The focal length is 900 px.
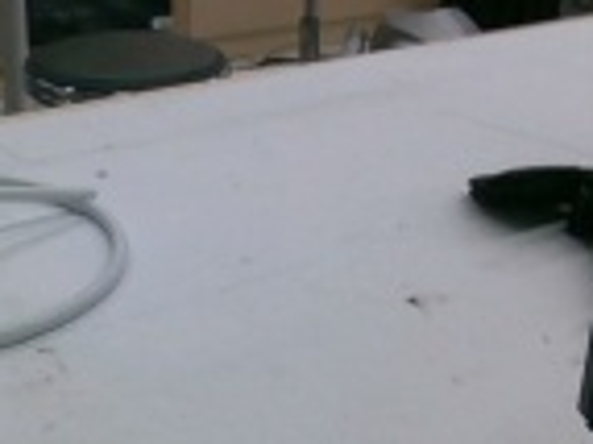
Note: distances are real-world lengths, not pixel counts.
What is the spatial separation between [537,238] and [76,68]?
105.8 cm

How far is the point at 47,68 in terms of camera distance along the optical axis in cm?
128.4

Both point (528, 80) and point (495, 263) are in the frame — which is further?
point (528, 80)

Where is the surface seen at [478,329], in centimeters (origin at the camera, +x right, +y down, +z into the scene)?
(5.2, 3.1, 27.7)

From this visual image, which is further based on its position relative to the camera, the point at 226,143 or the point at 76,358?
the point at 226,143

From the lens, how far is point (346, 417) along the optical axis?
0.763ft

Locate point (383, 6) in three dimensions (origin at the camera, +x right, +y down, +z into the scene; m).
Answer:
(0.309, -0.808, 3.468)

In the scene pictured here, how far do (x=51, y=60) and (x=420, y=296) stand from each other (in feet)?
3.76

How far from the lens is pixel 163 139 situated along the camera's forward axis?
1.399 ft

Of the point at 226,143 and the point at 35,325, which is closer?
the point at 35,325

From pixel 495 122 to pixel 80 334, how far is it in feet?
0.91

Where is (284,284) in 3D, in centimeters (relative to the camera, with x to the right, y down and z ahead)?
(-0.5, 2.0, 29.7)

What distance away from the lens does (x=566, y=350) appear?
0.27 metres

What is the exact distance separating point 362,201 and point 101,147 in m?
0.13

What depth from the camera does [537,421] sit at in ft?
0.78

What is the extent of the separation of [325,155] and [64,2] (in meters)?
2.51

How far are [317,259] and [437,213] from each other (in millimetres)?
64

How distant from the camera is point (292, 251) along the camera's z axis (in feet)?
1.05

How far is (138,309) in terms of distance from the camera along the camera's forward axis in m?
0.28

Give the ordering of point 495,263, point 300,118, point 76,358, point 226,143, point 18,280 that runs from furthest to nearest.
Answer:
point 300,118, point 226,143, point 495,263, point 18,280, point 76,358

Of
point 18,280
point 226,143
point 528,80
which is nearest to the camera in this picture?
point 18,280

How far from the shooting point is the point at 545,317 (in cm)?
28.7

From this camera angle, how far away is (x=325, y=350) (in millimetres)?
261
